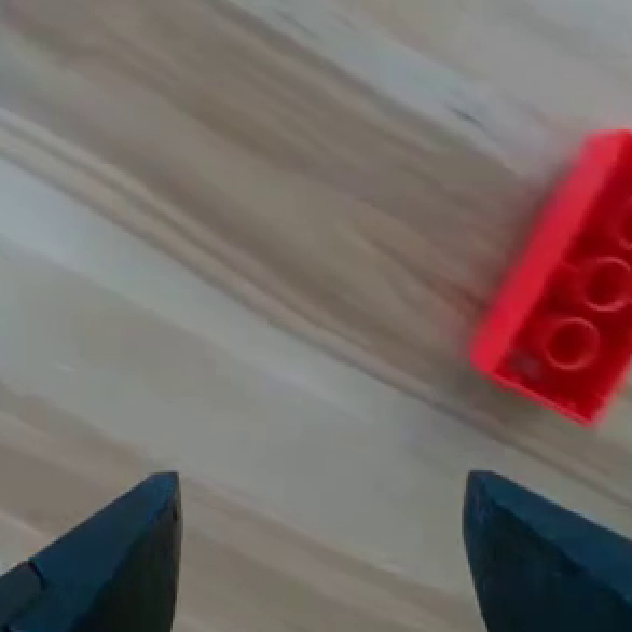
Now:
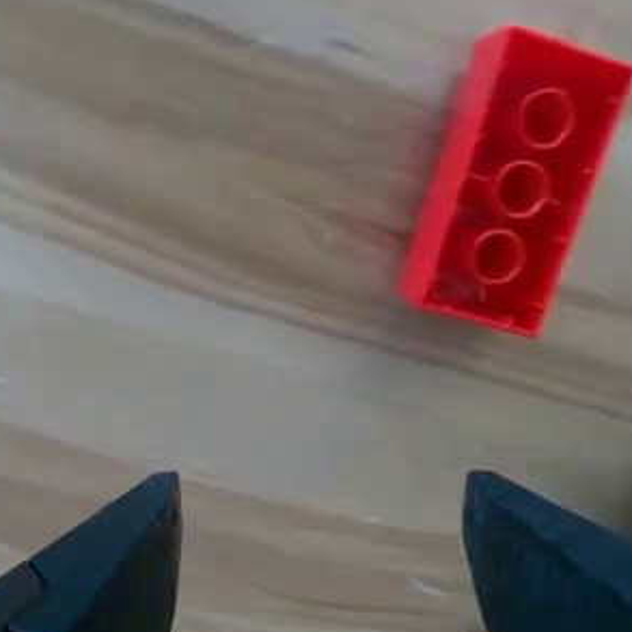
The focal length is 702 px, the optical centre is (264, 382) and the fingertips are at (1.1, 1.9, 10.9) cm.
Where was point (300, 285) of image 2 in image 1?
[371, 331]
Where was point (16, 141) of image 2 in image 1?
[131, 140]
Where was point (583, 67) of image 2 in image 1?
out of view
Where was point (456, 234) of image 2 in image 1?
[537, 314]
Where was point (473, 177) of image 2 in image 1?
[564, 265]
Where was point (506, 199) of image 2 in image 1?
[591, 291]
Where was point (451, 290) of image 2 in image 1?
[519, 366]
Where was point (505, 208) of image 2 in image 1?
[589, 299]
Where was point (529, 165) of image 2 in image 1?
[620, 263]
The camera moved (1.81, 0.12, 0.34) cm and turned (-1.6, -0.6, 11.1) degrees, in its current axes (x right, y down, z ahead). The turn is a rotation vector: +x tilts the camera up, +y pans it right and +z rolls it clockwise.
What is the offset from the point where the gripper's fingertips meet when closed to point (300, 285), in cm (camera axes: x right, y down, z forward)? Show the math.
Match in image 1: (371, 331)
Lens distortion: small
Without the rotation = (371, 331) rotated by (1.6, 0.6, -11.1) degrees = (365, 291)
Parallax in x = 365 - 300 = 65 px
Pixels from centre = 365 - 264 = 101 px
Depth = (focal length * move right - pixels from centre * move ahead) / parallax = (702 * 1.81 - 101 * 0.34) / 65 = (1270.62 - 34.34) / 65 = 1236.28 / 65 = 19.0 cm
Right of the camera = (x - centre x) * depth / focal length = (300 - 264) * 19.0 / 702 = 1.0 cm
Down from the camera = (y - centre y) * depth / focal length = (285 - 382) * 19.0 / 702 = -2.6 cm
Offset = (right, down, depth) - fingertips = (1.0, -2.6, 19.0) - (1.1, 1.9, 10.9) = (-0.1, -4.5, 8.1) cm
Between the fingers? no
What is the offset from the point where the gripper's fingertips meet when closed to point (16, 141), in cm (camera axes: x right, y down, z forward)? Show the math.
Match in image 1: (131, 140)
Lens distortion: small
Without the rotation = (131, 140) rotated by (1.6, 0.6, -11.1) degrees = (91, 148)
Parallax in x = 91 - 16 = 75 px
Pixels from centre = 91 - 264 = -173 px
Depth = (focal length * move right - pixels from centre * move ahead) / parallax = (702 * 1.81 - (-173) * 0.34) / 75 = (1270.62 - (-58.82)) / 75 = 1329.44 / 75 = 17.7 cm
Right of the camera = (x - centre x) * depth / focal length = (16 - 264) * 17.7 / 702 = -6.3 cm
Down from the camera = (y - centre y) * depth / focal length = (141 - 382) * 17.7 / 702 = -6.1 cm
Offset = (right, down, depth) - fingertips = (-6.3, -6.1, 17.7) - (1.1, 1.9, 10.9) = (-7.4, -8.0, 6.8) cm
Between the fingers? no
